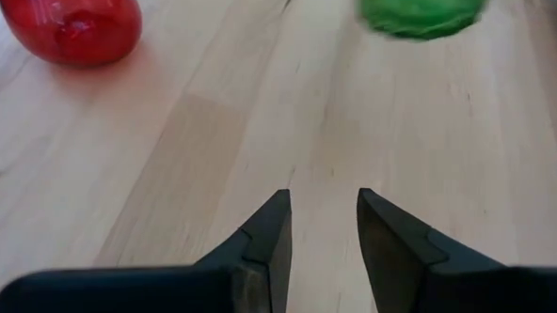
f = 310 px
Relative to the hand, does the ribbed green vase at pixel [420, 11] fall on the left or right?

right

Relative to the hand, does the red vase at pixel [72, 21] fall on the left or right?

left

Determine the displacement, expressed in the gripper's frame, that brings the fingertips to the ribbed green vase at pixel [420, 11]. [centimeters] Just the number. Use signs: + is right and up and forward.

(10.8, 8.0, 22.1)

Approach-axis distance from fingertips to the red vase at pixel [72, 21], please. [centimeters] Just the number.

9.1

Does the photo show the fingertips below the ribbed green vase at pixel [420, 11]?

yes

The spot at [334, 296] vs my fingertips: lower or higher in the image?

lower

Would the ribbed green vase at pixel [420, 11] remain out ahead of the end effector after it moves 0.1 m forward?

yes

